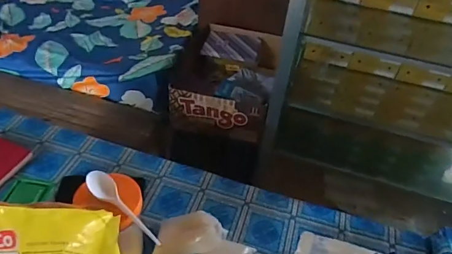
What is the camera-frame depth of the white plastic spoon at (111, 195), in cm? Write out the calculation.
Edges: (88, 172), (160, 244)
Real size across the line of sight ≈ 14.6 cm
Size in pixels = √((160 − 88)² + (244 − 172)²) = 102 px
Focal length ≈ 380 px
Depth = focal length × real size ÷ size in pixels = 380 × 14.6 ÷ 102 = 54.4 cm
